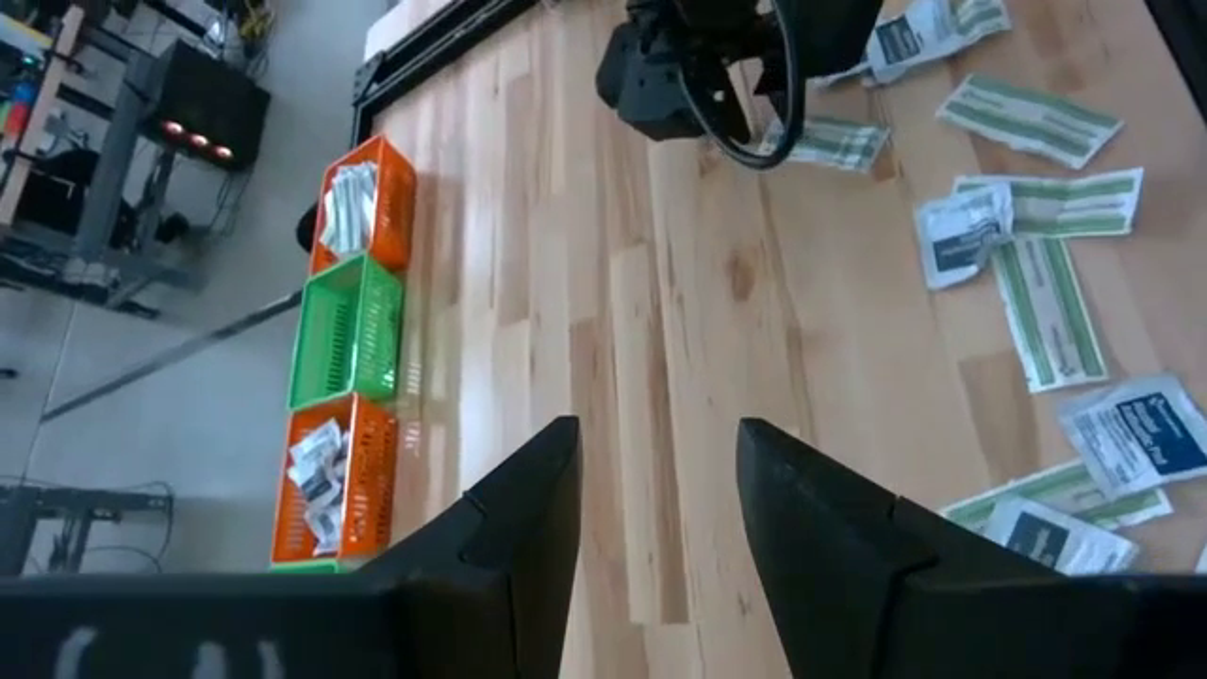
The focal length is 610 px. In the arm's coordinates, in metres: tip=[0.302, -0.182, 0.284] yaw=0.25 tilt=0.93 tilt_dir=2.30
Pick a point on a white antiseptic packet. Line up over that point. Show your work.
White antiseptic packet: pixel (1134, 423)
Where the gripper would land: (902, 570)
Offset right in the picture ≈ 0.114 m
Offset up in the picture ≈ 0.058 m
Picture right, in the arm's axes = (cos(yaw), sin(yaw)) = (cos(0.25), sin(0.25)) = (0.969, 0.247)
Picture up, in the arm's axes = (-sin(yaw), cos(yaw)) = (-0.247, 0.969)
Move = offset right × picture right + offset up × picture up = 0.114 × (0.969, 0.247) + 0.058 × (-0.247, 0.969) = (0.096, 0.084) m
Goal = tip + move = (0.302, -0.182) + (0.096, 0.084) = (0.398, -0.098) m
Length of the move = √(0.096² + 0.084²) = 0.128 m
Lined up before moving (within 0.02 m)? 0.128 ≥ 0.02, so no
